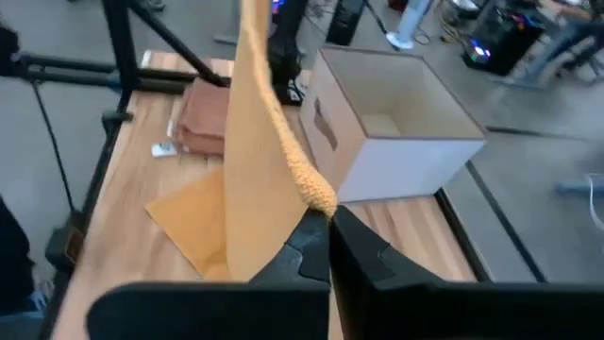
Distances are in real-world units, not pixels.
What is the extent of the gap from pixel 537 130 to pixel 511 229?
1.456 meters

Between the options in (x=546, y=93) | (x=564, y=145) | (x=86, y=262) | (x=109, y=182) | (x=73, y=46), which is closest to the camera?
(x=86, y=262)

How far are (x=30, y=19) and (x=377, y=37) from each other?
2908 mm

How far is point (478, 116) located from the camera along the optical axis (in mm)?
2692

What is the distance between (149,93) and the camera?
2.492ft

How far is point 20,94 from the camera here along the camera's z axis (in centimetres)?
157.0

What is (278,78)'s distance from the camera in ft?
2.653

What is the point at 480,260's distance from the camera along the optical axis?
654mm

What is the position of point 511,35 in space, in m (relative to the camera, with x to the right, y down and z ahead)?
(2.189, -1.392, 3.144)

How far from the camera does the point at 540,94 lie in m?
3.297

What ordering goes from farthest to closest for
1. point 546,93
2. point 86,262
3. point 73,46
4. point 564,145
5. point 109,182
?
point 546,93
point 564,145
point 73,46
point 109,182
point 86,262

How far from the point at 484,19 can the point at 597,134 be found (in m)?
1.656

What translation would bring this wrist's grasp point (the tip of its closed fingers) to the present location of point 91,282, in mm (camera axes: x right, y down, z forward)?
(-328, 153, 353)

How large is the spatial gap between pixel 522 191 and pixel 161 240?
2.430 m

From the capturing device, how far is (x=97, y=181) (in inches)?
22.61

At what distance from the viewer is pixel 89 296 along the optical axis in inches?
17.75

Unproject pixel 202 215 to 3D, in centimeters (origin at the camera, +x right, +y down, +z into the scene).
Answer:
(-18.4, 8.7, 58.1)

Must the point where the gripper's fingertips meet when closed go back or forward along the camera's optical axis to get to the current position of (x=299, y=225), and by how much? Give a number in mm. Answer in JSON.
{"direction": "back", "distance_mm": 22}

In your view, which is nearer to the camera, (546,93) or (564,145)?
(564,145)

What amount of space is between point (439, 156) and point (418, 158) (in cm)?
4.9

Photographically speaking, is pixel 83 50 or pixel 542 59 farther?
pixel 542 59

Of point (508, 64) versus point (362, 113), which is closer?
point (362, 113)

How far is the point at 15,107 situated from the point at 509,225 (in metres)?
2.810

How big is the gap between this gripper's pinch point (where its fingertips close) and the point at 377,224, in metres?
0.582

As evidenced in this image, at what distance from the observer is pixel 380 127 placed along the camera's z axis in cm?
84.9

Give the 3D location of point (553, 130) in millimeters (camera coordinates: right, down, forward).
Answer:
(2379, -366, 2845)

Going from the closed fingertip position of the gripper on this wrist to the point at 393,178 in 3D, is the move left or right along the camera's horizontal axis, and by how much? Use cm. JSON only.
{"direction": "right", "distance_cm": 18.7}
